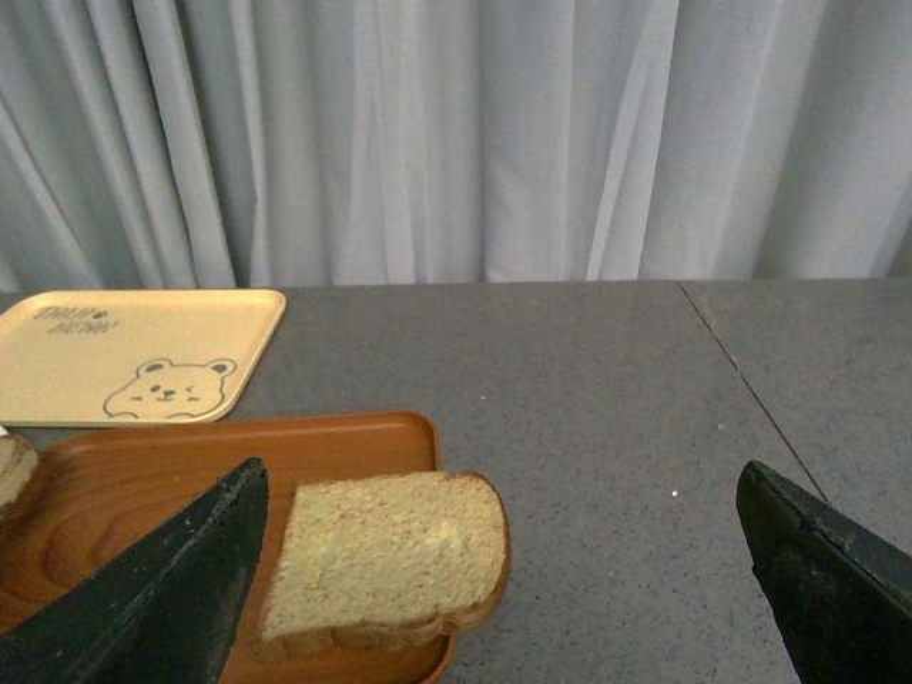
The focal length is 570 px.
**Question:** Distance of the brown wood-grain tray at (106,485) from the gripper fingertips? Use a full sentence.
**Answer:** The brown wood-grain tray at (106,485) is located 42.6 cm from the end effector's fingertips.

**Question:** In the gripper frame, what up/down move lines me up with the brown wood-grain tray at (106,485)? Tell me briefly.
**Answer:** You'd move 22.9 cm down.

